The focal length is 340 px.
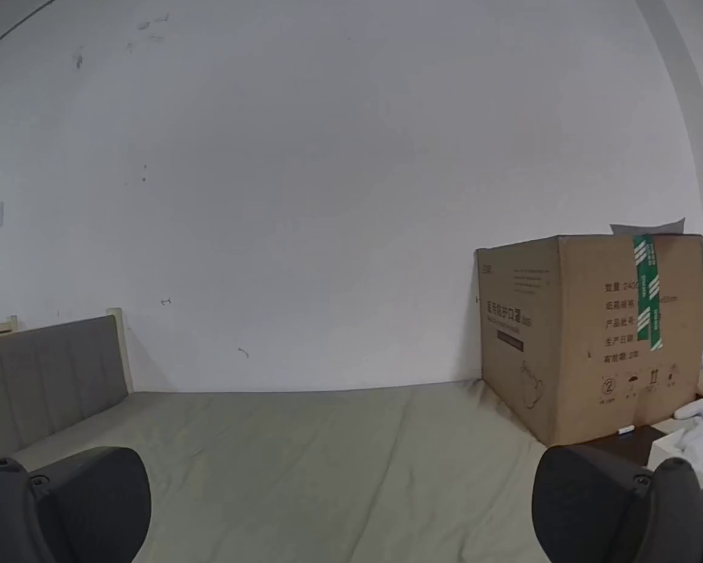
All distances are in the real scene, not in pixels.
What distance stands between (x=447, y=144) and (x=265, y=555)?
1.379 m

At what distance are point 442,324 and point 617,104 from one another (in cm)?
140.0

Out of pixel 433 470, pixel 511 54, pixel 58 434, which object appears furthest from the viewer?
pixel 511 54

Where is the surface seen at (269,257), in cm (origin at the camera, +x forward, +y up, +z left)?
(129.3, 9.2, 31.2)

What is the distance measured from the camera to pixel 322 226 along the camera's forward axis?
50.55 inches

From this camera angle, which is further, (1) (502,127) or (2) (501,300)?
(1) (502,127)

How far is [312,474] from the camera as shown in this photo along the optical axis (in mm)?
680

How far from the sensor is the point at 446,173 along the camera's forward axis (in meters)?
1.260

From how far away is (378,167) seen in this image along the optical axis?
4.169 feet

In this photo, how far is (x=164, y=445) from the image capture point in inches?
31.50

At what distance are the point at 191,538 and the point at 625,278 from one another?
40.76 inches

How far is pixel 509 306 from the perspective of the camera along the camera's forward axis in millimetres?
960

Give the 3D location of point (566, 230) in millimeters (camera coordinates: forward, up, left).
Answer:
(1241, 215, -891)

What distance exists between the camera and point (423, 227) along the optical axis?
127.0 cm

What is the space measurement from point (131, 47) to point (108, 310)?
1351mm

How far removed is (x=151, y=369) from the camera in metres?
1.315

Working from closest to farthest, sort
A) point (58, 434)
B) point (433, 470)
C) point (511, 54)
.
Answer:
1. point (433, 470)
2. point (58, 434)
3. point (511, 54)

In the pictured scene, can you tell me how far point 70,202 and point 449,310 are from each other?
71.67 inches

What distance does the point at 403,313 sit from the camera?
128.1 cm

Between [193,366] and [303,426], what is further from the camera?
[193,366]

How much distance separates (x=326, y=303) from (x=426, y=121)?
0.816 meters

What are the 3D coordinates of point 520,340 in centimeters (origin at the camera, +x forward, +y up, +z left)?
(87.8, -16.0, -47.2)

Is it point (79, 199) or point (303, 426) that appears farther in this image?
point (79, 199)
